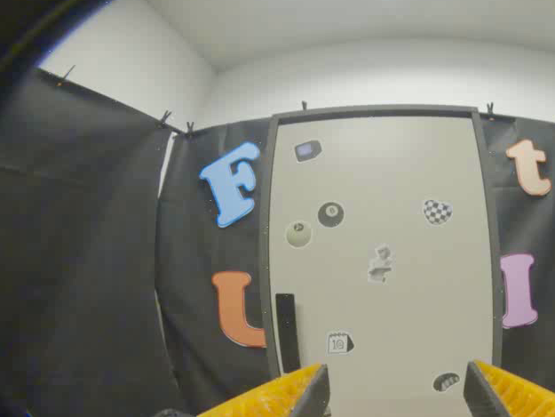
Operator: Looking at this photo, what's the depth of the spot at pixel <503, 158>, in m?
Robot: Around 0.878 meters.
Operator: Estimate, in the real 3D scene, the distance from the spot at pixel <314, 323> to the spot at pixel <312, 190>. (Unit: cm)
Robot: Around 25.1 centimeters.
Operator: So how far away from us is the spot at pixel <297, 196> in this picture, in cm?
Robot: Around 49.5 centimeters.
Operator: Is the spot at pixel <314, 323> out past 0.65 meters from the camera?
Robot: No.
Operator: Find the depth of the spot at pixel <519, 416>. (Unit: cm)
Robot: Around 4.7 centimeters.
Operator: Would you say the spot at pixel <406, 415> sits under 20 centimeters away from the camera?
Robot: No.
